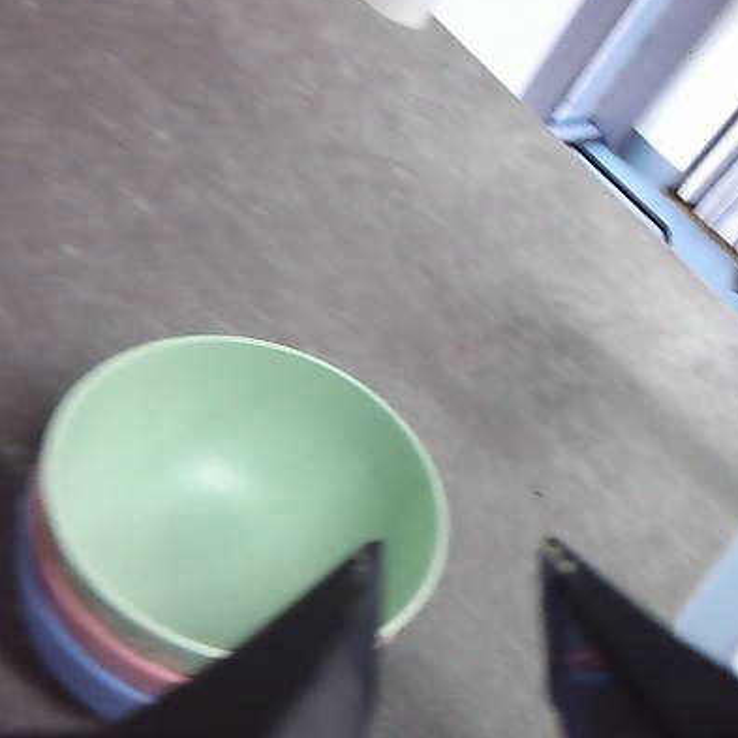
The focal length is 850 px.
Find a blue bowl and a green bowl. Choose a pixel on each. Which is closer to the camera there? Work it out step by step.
Blue bowl: at (92, 684), depth ≈ 29.9 cm
Green bowl: at (216, 468), depth ≈ 40.5 cm
Compare the depths: 29.9 < 40.5
Closer: blue bowl
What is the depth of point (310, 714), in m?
0.084
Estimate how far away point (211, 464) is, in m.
0.404
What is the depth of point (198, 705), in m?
0.076
